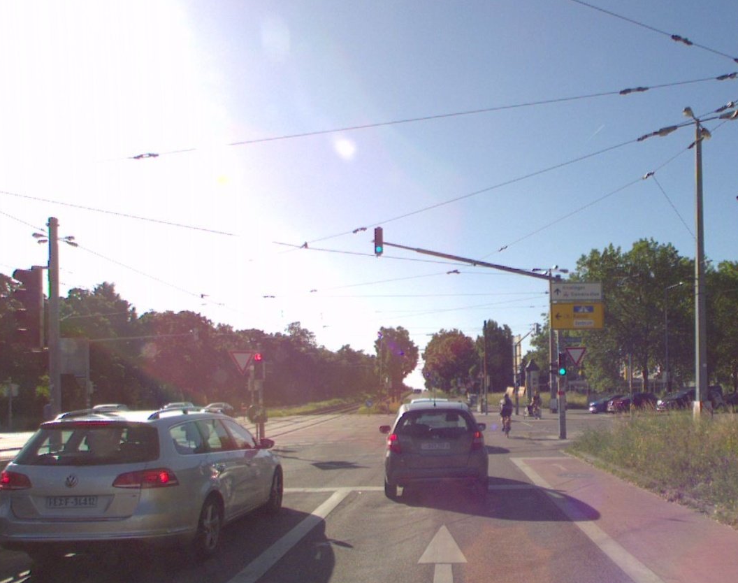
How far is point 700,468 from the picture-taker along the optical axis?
32.1 feet

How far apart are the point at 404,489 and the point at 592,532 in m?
3.68

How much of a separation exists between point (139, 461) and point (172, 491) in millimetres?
394

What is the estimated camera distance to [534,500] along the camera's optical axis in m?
9.75

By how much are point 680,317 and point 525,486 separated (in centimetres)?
6320

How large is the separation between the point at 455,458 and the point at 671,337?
61900 mm

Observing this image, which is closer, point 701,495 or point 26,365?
point 701,495

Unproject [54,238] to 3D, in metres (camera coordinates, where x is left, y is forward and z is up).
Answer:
(4.23, 10.09, 0.65)

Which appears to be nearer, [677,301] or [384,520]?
[384,520]

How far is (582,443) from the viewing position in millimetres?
16962

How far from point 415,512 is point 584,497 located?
2814 mm

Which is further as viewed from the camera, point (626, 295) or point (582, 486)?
point (626, 295)

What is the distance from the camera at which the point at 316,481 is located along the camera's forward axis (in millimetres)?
12984

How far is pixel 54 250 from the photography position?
1007 cm

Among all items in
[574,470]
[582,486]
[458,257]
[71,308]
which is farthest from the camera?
[71,308]

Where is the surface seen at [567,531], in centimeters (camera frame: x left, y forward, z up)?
(-231, 729, -271)

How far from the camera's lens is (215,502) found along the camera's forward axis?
700 cm

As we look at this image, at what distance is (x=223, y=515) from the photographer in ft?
23.8

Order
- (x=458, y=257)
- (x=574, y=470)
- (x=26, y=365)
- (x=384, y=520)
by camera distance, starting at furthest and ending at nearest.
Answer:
(x=26, y=365), (x=458, y=257), (x=574, y=470), (x=384, y=520)

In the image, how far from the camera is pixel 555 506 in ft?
29.9

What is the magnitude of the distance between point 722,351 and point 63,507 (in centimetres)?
7595

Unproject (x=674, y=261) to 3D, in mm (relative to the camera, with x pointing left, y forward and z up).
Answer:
(-31930, 68242, 3142)

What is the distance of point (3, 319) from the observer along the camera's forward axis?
63.2 metres
